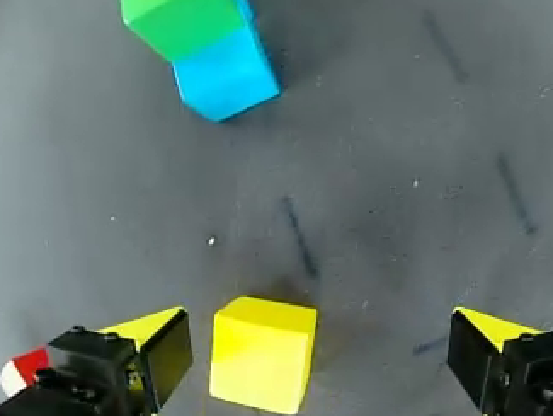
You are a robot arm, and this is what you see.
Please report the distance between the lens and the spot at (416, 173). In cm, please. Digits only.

12.4

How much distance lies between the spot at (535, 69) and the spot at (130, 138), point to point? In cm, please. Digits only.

18.0

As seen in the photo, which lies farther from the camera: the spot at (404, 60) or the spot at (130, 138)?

spot at (130, 138)

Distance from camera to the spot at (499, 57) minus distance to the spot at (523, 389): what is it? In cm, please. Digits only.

6.0

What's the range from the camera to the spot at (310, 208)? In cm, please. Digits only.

13.3

